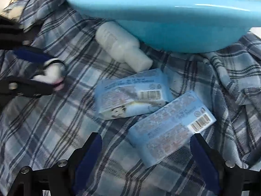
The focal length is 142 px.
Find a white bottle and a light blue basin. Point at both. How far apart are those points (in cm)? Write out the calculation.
White bottle: pixel (122, 46), depth ~ 15.6 cm
Light blue basin: pixel (180, 14), depth ~ 6.3 cm
Difference across the image ~ 4.7 cm
Depth difference = 15.6 - 6.3 = 9.3 cm
Straight-line distance = sqrt(difference across the image**2 + depth difference**2) = sqrt(4.7**2 + 9.3**2) = 10.4 cm
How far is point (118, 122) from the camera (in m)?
0.147
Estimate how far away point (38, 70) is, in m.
0.190
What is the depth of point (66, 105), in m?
0.164
